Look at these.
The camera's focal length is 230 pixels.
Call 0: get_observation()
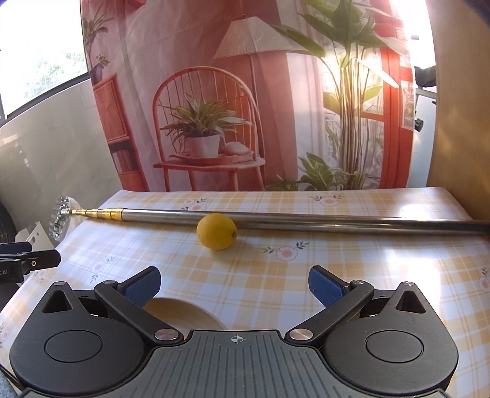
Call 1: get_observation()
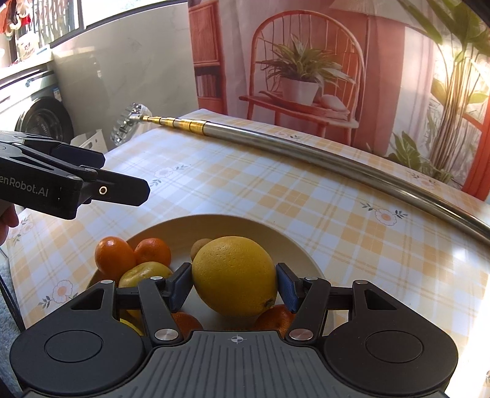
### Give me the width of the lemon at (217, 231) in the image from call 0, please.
61 mm

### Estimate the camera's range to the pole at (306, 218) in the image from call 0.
339 mm

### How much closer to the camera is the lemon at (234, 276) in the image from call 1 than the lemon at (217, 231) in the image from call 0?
210 mm

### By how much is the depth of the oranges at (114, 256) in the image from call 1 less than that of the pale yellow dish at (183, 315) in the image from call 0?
76 mm

